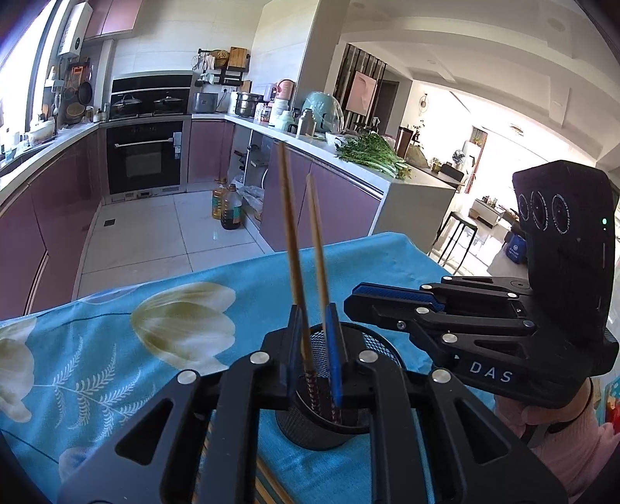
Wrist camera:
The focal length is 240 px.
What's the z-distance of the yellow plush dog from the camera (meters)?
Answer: Yellow plush dog not visible.
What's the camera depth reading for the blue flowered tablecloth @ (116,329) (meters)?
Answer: 0.19 m.
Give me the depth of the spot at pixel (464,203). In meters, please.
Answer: 4.33 m.
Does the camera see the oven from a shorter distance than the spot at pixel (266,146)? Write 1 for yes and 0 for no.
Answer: 0
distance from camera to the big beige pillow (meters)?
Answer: Not in the image.
